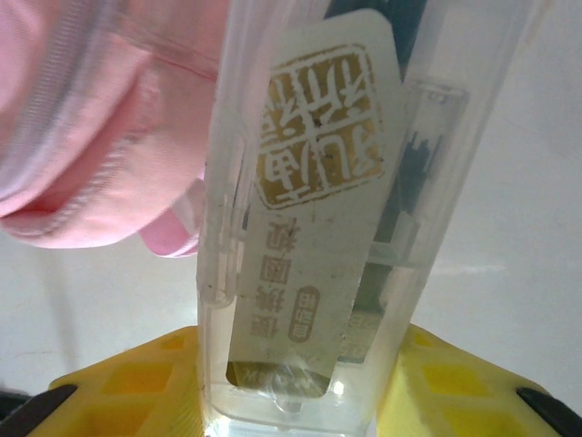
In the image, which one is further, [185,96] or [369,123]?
[185,96]

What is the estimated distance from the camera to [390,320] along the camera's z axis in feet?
0.244

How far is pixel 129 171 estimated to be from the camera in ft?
0.429

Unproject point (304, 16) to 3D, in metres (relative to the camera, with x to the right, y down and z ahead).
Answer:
(0.003, -0.035, 0.062)

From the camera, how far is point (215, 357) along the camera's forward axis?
76 millimetres

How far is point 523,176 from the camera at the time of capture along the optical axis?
151 millimetres

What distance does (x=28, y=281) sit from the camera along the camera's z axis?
0.997 feet

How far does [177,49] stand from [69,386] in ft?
0.336

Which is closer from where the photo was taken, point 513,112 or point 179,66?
point 179,66

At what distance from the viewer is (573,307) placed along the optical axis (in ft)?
0.521

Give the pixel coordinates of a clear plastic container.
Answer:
(309,228)

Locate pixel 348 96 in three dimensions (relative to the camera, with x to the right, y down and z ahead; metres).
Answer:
(0.011, -0.021, 0.063)

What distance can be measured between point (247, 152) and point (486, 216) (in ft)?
0.439

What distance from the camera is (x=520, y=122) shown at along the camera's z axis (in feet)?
0.480

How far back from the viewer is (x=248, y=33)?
66mm

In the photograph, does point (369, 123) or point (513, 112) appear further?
point (513, 112)

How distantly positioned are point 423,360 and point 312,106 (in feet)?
0.181

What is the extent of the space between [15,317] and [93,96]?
31.1 centimetres
